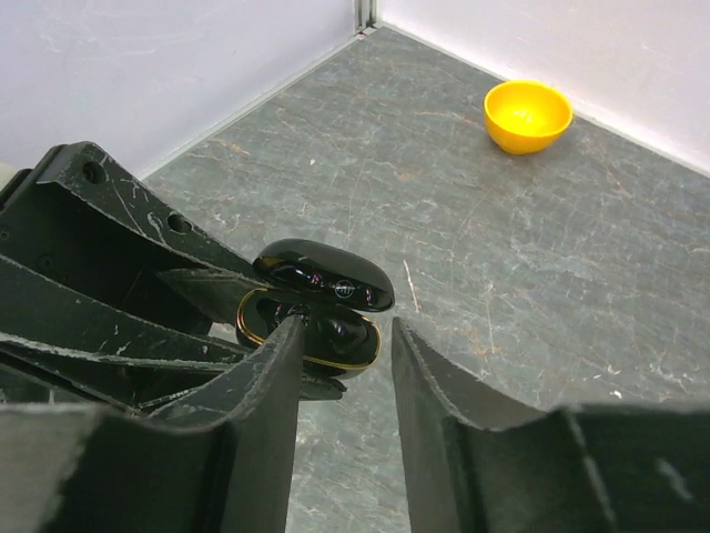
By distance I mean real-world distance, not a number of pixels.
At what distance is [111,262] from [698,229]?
2.059ft

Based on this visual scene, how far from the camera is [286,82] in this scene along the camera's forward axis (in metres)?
0.70

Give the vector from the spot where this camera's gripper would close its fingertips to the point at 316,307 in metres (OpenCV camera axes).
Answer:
(-0.011, -0.006, 0.011)

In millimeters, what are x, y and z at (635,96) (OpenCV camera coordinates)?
(394, -239, 599)

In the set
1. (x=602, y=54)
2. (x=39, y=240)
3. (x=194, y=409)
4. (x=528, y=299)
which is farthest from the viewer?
(x=602, y=54)

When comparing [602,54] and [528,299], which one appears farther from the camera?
[602,54]

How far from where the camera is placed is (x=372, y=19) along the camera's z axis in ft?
2.68

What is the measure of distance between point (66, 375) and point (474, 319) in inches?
15.64

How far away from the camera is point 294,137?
631 millimetres

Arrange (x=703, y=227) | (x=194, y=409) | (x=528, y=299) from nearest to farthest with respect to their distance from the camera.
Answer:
(x=194, y=409)
(x=528, y=299)
(x=703, y=227)

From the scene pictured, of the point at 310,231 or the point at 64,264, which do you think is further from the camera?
the point at 310,231

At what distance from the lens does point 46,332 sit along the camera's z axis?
0.417ft

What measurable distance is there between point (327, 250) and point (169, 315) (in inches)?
3.11

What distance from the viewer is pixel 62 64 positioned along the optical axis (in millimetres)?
508

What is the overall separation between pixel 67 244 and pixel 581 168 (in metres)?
0.61

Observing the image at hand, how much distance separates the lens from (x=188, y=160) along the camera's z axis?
2.008 feet

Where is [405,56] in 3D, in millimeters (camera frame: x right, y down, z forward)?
(89, -357, 729)

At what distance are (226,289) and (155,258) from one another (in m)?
0.03

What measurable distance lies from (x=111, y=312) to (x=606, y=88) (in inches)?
27.82

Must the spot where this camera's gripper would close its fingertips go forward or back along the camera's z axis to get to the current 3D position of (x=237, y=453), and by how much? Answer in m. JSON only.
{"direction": "back", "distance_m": 0.085}

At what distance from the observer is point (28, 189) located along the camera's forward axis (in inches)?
5.46

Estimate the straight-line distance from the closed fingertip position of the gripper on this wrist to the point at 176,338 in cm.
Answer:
5.9

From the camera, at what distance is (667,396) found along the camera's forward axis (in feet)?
1.38

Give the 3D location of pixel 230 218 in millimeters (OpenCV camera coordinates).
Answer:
(-157, -63, 555)

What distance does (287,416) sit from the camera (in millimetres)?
111

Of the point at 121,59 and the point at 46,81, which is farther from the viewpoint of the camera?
the point at 121,59

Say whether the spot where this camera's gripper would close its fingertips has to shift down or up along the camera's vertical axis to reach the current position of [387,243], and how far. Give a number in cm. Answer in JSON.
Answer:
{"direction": "up", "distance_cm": 4.9}
